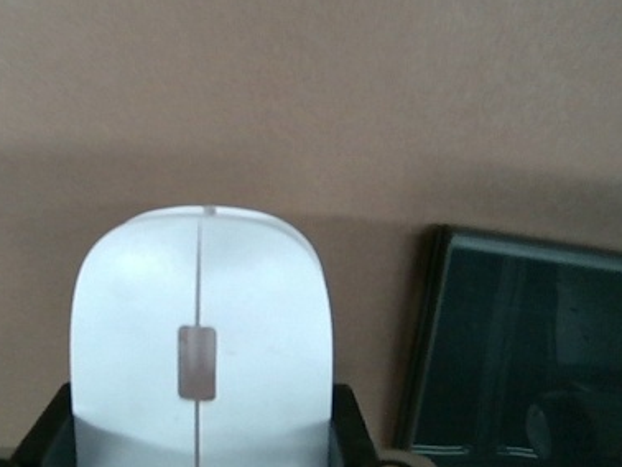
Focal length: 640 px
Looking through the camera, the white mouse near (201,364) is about 13.1 centimetres away.
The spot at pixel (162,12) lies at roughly 17.0 centimetres from the camera.
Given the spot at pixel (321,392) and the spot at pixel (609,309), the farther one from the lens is the spot at pixel (609,309).
